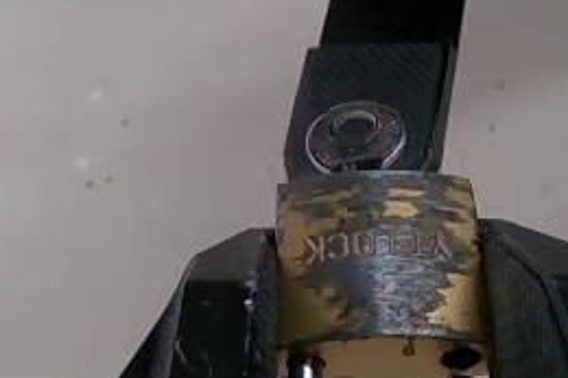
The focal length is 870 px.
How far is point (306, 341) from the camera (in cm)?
9.1
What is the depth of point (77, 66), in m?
0.337
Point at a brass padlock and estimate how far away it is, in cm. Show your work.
Location: (385, 302)
Endpoints: (281, 279), (482, 275)
Apparent size = sqrt((482 - 281)**2 + (279 - 275)**2) = 201 px
Real size ~ 2.2 cm
Distance from the camera = focal length * real size / apparent size = 870 * 2.2 / 201 = 9.5 cm
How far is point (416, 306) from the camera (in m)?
0.090
